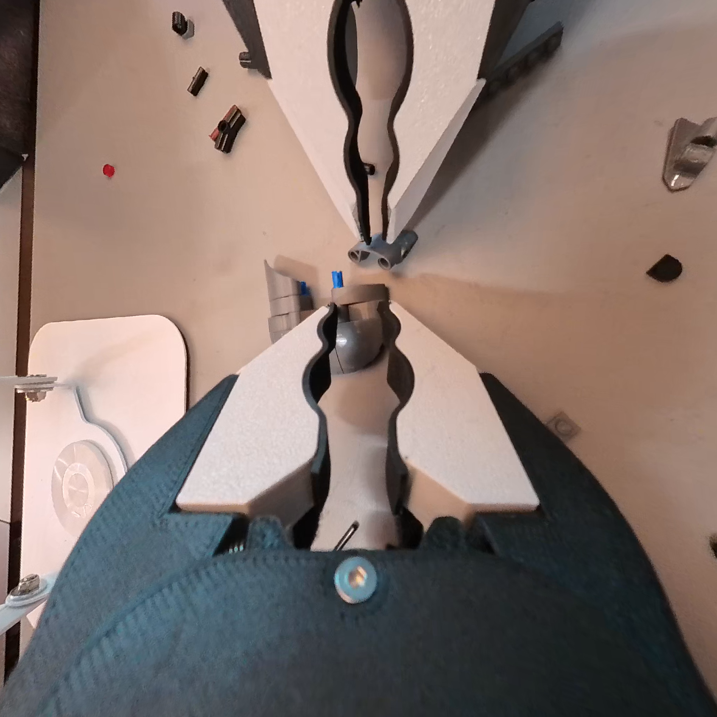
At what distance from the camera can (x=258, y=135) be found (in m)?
0.189

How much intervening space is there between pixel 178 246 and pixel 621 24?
238 millimetres

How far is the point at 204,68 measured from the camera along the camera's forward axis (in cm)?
20.4

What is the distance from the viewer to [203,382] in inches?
8.08

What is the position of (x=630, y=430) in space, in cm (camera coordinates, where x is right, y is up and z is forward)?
(9.8, -2.6, 12.5)

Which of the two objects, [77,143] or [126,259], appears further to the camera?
[77,143]

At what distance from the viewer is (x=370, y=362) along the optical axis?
15.8 centimetres

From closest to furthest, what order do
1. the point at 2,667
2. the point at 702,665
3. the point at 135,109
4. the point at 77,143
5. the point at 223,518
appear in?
the point at 223,518, the point at 702,665, the point at 135,109, the point at 77,143, the point at 2,667

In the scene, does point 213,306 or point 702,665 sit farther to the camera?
point 213,306

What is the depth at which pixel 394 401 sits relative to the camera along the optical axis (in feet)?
0.524

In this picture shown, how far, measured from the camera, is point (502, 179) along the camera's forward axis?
0.140m

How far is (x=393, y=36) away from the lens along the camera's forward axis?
6.20 inches

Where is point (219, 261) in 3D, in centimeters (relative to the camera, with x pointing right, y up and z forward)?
(-8.3, 5.8, 20.0)

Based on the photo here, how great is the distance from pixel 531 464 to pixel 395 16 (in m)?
0.207

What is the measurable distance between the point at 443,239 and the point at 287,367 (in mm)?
97

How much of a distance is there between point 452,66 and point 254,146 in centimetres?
14.1

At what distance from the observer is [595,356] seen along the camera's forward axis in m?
0.129

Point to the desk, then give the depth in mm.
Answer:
(569,287), 132 mm
